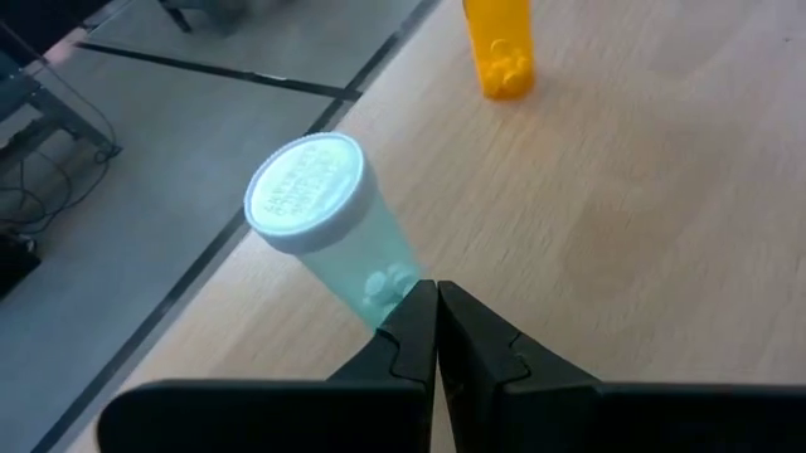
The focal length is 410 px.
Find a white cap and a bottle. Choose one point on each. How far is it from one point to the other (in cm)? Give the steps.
White cap: at (311, 190), depth ≈ 7.5 cm
Bottle: at (320, 215), depth ≈ 7.1 cm
Difference across the image ≈ 0.5 cm
Depth difference = 7.5 − 7.1 = 0.4 cm
Straight-line distance = √(difference across the image² + depth difference²) = √(0.5² + 0.4²) = 0.6 cm
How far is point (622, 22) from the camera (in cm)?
16.9
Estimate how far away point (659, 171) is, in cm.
12.5
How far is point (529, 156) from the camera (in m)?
0.145
